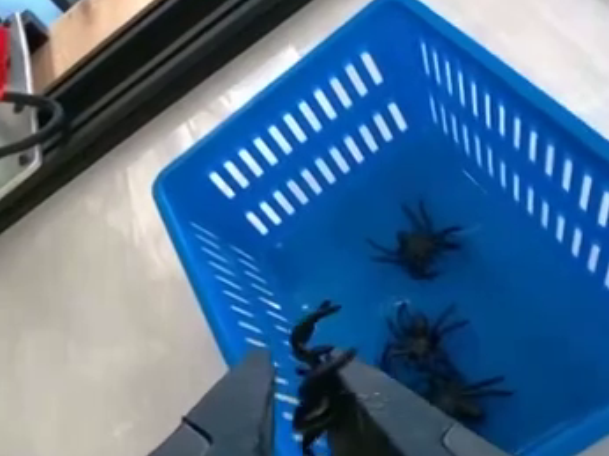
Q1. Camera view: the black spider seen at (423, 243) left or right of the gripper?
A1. It's right for the black spider seen at (423, 243).

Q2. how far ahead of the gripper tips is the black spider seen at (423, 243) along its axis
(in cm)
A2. About 10.7 centimetres along the axis.

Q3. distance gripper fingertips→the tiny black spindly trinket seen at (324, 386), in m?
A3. Looks like 0.003 metres.

